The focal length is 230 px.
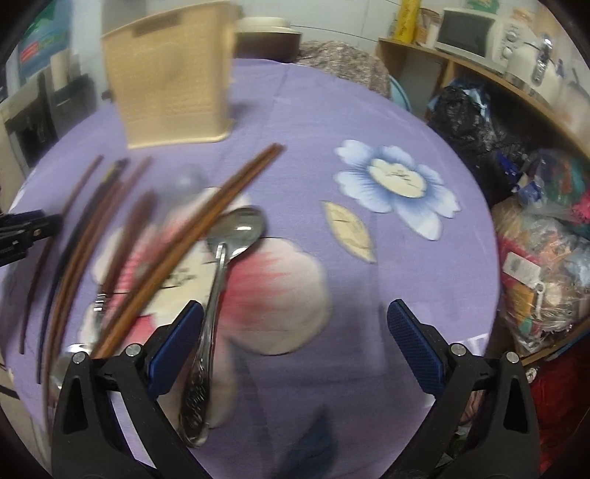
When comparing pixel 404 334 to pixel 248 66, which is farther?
pixel 248 66

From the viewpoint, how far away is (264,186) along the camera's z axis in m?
0.180

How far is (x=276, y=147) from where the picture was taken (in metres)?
0.217

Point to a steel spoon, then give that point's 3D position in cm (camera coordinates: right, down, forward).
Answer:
(238, 230), at (-3.7, -0.5, 14.4)

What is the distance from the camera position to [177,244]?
0.446ft

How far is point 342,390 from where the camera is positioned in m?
0.095

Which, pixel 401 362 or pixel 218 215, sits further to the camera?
pixel 218 215

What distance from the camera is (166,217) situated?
0.496ft

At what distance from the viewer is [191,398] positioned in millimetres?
83

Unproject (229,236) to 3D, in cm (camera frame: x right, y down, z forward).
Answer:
(-4.2, -0.1, 14.1)

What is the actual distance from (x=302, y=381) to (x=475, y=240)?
20.0cm

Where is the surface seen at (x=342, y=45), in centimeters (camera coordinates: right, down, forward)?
(16.3, -66.8, 56.2)

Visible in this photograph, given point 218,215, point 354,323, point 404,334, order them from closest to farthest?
point 404,334, point 354,323, point 218,215

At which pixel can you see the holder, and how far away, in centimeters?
(173,77), 15.3 centimeters

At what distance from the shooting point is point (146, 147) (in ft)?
0.687

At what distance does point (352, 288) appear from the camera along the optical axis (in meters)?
0.133

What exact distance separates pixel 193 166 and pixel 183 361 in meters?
0.171

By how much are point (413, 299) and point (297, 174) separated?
5.45 inches

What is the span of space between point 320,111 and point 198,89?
188 millimetres
